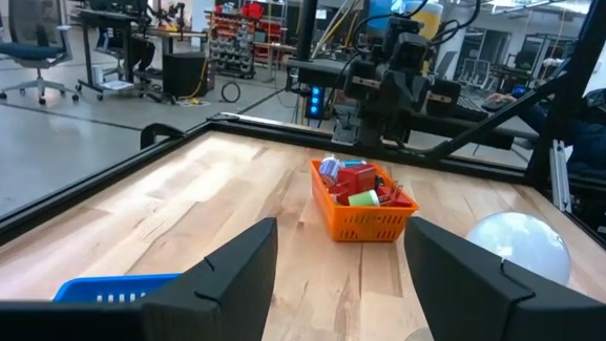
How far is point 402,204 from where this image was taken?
1.382 feet

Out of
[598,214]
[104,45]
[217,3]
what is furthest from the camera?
[217,3]

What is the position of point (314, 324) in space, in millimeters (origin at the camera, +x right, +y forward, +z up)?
(10, 299, -136)

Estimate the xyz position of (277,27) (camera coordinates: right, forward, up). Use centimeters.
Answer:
(-32.4, 442.2, 185.8)

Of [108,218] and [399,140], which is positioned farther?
[399,140]

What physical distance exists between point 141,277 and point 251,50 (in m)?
4.686

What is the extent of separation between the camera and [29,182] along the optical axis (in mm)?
2095

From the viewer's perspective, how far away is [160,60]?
4.307 metres

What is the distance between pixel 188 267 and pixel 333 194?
0.199 meters

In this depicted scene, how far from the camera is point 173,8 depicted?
4202 mm

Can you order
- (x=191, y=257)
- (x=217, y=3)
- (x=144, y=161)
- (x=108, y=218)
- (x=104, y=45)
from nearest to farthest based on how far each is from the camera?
(x=191, y=257), (x=108, y=218), (x=144, y=161), (x=104, y=45), (x=217, y=3)

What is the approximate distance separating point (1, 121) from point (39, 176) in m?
1.326

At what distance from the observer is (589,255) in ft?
1.517

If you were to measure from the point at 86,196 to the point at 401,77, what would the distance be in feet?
1.575

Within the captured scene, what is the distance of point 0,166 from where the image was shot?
2236mm

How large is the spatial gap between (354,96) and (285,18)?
13.764ft

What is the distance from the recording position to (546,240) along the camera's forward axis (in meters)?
0.193

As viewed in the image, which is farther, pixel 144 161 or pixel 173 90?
pixel 173 90

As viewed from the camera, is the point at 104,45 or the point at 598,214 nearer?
the point at 598,214

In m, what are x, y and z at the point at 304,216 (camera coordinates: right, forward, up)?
(0.002, 0.476, -0.064)

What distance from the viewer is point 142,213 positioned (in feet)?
1.429

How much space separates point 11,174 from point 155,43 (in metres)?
2.649

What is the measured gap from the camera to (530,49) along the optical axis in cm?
353.2
